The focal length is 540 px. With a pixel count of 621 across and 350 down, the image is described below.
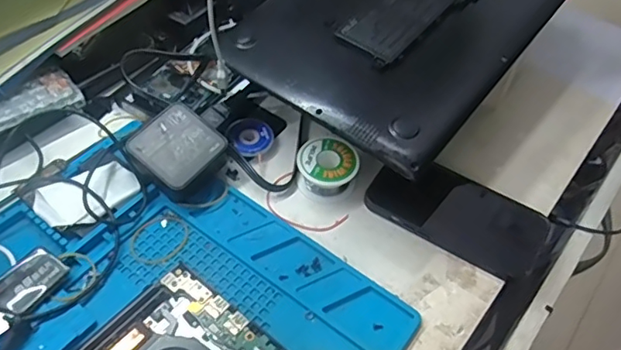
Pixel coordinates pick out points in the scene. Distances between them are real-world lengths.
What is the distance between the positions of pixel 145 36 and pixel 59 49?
102 mm

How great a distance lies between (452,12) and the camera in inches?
19.48

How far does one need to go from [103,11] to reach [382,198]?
32.1cm

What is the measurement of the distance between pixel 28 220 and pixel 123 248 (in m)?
0.083

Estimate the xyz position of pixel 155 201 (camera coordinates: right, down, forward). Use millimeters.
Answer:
(-133, 23, 458)

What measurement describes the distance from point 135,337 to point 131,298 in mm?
41

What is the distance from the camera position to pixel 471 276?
435 millimetres

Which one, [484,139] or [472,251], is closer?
[472,251]

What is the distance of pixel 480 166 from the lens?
511 mm

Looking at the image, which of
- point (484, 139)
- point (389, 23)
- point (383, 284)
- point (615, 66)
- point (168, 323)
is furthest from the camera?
point (615, 66)

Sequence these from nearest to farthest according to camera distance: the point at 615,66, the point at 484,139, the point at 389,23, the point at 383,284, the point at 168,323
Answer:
1. the point at 168,323
2. the point at 383,284
3. the point at 389,23
4. the point at 484,139
5. the point at 615,66

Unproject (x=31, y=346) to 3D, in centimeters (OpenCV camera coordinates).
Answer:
(-19.4, 11.9, 37.2)

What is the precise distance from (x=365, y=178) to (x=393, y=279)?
96 mm

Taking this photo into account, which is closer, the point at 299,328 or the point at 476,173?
the point at 299,328

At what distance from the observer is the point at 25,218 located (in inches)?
17.15

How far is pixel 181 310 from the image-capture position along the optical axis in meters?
0.388

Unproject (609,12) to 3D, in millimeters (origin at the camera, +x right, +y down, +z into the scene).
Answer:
(787, -427, 1409)

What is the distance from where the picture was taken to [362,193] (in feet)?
1.557

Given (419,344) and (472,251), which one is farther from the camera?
(472,251)

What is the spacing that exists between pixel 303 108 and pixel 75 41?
0.236 m

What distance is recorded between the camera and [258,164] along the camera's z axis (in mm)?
493

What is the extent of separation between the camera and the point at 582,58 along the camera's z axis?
0.639 metres

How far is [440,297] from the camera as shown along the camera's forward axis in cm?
42.1
